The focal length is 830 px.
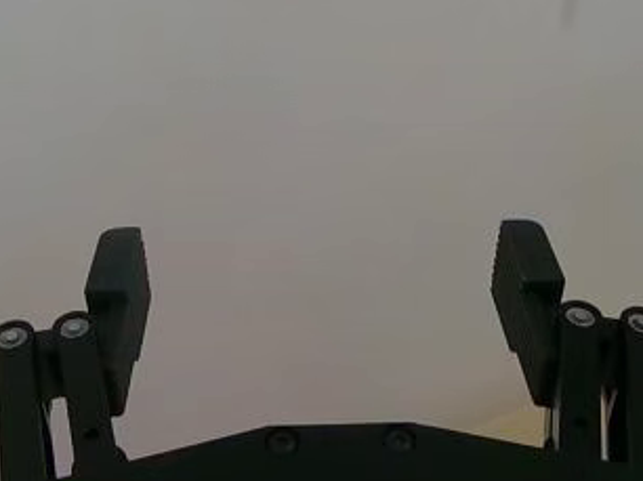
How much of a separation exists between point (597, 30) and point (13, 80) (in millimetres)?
348

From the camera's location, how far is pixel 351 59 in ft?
1.380

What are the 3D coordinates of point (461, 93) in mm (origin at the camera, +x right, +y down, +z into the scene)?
(79, -83, 464)

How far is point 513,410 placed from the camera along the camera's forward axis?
1.854ft

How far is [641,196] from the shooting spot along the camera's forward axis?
570mm

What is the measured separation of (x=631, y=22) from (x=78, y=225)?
36.4 centimetres

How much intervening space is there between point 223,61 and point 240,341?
14.2cm

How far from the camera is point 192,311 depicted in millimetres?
408

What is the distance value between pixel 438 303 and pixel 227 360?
0.461 ft

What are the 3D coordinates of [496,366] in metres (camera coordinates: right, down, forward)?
(0.112, 0.079, 0.545)

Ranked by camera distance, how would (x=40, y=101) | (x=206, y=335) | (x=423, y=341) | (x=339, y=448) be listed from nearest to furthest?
(x=339, y=448), (x=40, y=101), (x=206, y=335), (x=423, y=341)

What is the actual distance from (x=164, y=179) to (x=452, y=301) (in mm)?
207

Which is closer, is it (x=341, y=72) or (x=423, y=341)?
(x=341, y=72)

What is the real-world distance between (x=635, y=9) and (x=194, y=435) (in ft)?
1.210

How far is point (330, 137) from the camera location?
1.403 feet

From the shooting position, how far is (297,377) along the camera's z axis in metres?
0.454

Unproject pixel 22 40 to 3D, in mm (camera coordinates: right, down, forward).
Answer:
(-127, -84, 338)

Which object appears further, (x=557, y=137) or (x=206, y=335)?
(x=557, y=137)

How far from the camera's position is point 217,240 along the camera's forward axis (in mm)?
406

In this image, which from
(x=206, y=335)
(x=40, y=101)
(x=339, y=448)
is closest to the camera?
(x=339, y=448)

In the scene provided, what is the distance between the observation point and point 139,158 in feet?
1.226

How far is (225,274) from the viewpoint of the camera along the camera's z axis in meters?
0.414

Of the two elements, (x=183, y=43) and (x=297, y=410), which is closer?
(x=183, y=43)
